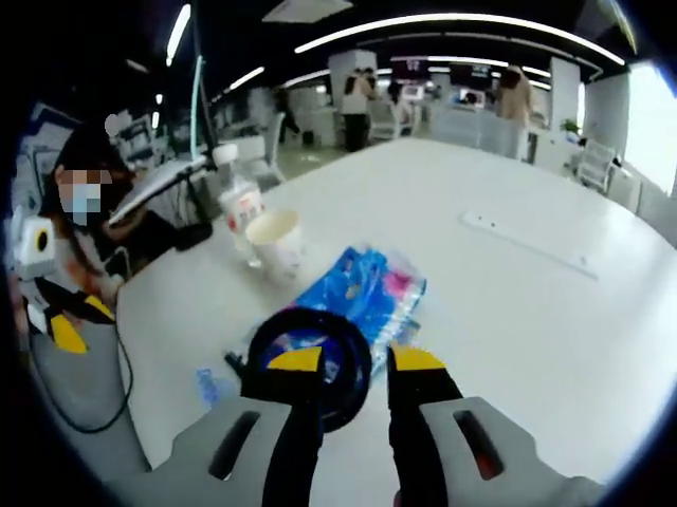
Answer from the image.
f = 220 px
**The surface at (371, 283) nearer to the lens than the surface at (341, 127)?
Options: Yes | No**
Yes

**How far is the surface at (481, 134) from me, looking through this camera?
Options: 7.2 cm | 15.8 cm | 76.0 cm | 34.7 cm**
76.0 cm

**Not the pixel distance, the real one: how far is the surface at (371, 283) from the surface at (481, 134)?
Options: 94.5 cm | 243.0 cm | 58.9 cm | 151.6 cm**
94.5 cm

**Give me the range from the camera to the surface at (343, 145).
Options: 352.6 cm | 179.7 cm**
352.6 cm

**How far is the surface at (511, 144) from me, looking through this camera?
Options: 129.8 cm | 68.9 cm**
68.9 cm

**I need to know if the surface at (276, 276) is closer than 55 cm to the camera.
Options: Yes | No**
Yes

